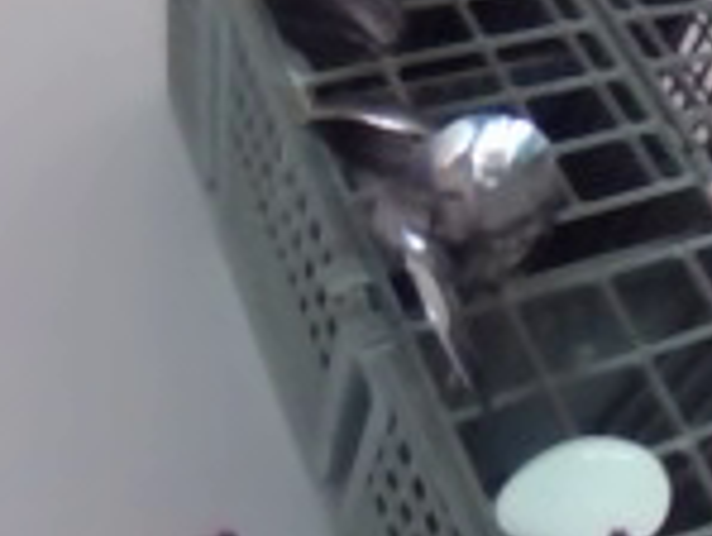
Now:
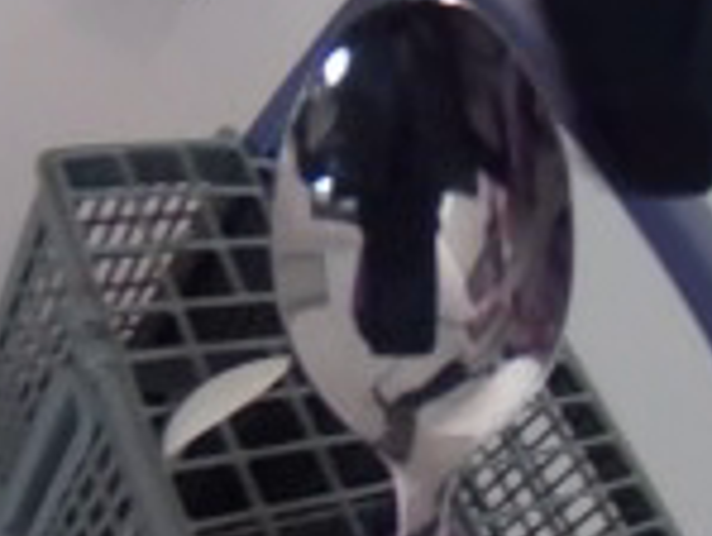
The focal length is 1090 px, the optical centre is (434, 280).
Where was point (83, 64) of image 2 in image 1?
out of view
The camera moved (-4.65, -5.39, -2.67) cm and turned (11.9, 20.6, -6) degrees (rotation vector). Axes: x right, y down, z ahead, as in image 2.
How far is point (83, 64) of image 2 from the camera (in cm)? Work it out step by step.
Match in image 1: out of view, so can't triangulate
Estimated depth: about 48.2 cm
